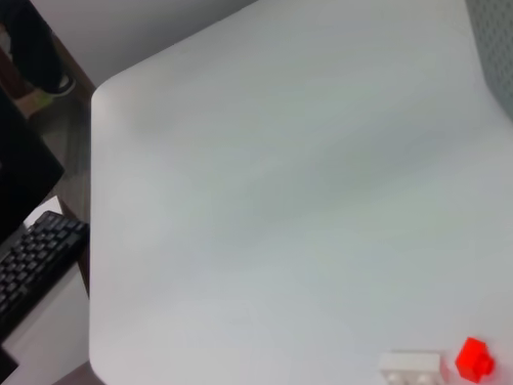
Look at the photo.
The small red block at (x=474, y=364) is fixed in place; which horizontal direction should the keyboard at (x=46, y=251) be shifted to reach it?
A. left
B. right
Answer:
B. right
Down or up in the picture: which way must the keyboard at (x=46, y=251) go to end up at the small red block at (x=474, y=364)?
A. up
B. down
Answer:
B. down
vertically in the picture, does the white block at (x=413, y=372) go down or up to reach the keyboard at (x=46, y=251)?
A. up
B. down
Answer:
A. up
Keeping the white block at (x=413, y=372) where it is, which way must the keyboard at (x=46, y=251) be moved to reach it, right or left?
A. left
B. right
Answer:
B. right
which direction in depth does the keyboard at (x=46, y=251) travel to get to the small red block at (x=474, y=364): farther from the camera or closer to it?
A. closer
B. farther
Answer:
A. closer
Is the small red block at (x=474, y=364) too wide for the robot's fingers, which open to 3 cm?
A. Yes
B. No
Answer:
B. No
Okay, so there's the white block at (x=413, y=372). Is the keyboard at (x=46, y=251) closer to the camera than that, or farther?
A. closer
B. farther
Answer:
B. farther
